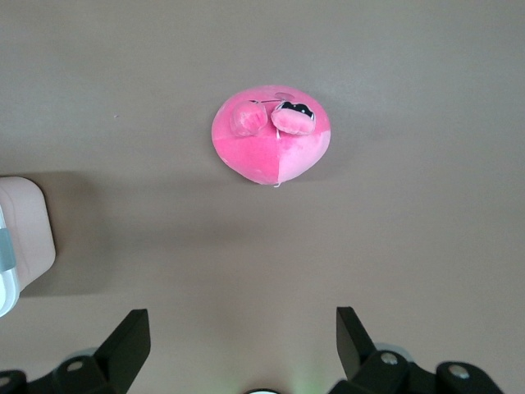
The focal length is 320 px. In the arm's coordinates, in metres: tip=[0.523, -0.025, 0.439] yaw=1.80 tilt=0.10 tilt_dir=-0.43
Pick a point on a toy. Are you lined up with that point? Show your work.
Toy: pixel (271, 130)
Spot straight below the gripper: (270, 185)
Error right in the picture ≈ 0.007 m
Error up in the picture ≈ 0.097 m
Picture right, in the arm's axes = (cos(yaw), sin(yaw)) = (cos(1.80), sin(1.80)) = (-0.227, 0.974)
Picture up, in the arm's axes = (-sin(yaw), cos(yaw)) = (-0.974, -0.227)
Move = error right × picture right + error up × picture up = 0.007 × (-0.227, 0.974) + 0.097 × (-0.974, -0.227) = (-0.096, -0.015) m
Target = tip + move = (0.523, -0.025) + (-0.096, -0.015) = (0.427, -0.040) m
Distance to move = √((-0.096)² + (-0.015)²) = 0.097 m
Lined up (within 0.02 m)? 0.097 ≥ 0.02, so no
